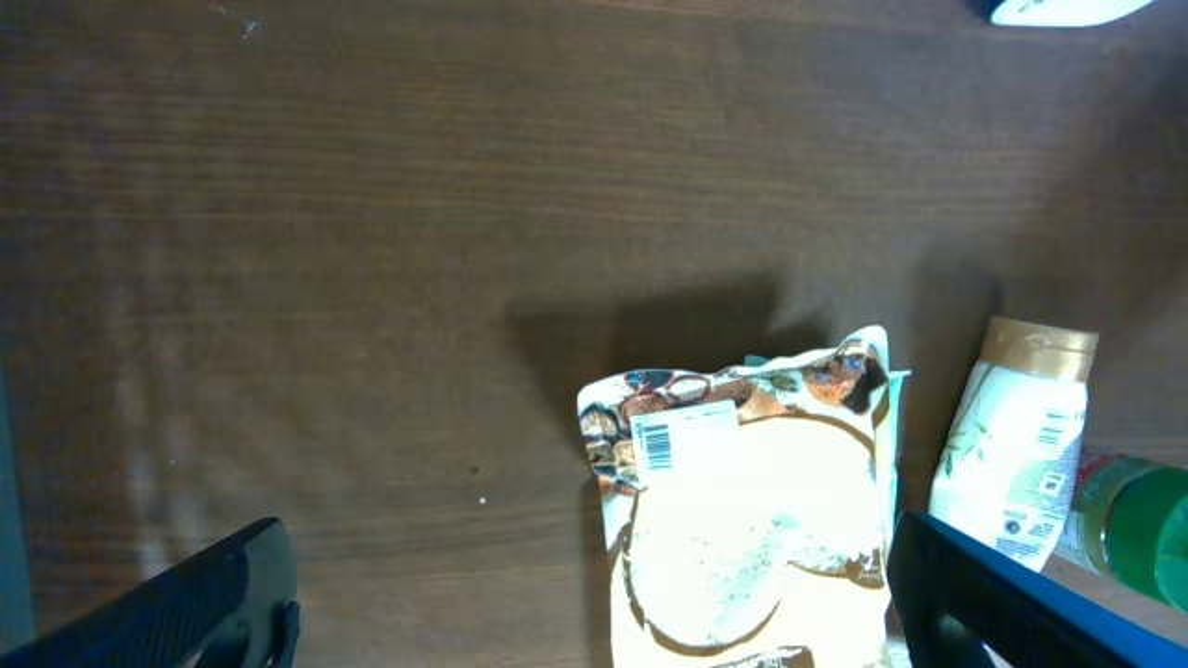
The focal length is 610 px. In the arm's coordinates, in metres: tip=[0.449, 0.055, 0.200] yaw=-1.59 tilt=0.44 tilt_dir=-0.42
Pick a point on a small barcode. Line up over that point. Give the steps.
Small barcode: pixel (658, 444)
Going straight down, the gripper lands at: (517, 378)
Offset right in the image ≈ 0.064 m
Offset up in the image ≈ -0.027 m
Image right, in the arm's axes = (cos(yaw), sin(yaw)) = (cos(-1.59), sin(-1.59)) = (-0.019, -1.000)
Image up, in the arm's axes = (-sin(yaw), cos(yaw)) = (1.000, -0.019)
Move = offset right · image right + offset up · image up = 0.064 · (-0.019, -1.000) + (-0.027) · (1.000, -0.019) = (-0.028, -0.063) m
Goal = tip + move = (0.449, 0.055) + (-0.028, -0.063) = (0.421, -0.008) m
Distance to move = √((-0.028)² + (-0.063)²) = 0.069 m
Lined up before moving (within 0.02 m)? 0.069 ≥ 0.02, so no
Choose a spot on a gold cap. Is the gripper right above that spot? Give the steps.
Gold cap: pixel (1045, 351)
Going straight down, the gripper lands at: (517, 378)
Offset right in the image ≈ 0.264 m
Offset up in the image ≈ 0.017 m
Image right, in the arm's axes = (cos(yaw), sin(yaw)) = (cos(-1.59), sin(-1.59)) = (-0.019, -1.000)
Image up, in the arm's axes = (-sin(yaw), cos(yaw)) = (1.000, -0.019)
Move = offset right · image right + offset up · image up = 0.264 · (-0.019, -1.000) + 0.017 · (1.000, -0.019) = (0.012, -0.264) m
Goal = tip + move = (0.449, 0.055) + (0.012, -0.264) = (0.461, -0.209) m
Distance to move = √(0.012² + (-0.264)²) = 0.264 m
Lined up (within 0.02 m)? 0.264 ≥ 0.02, so no
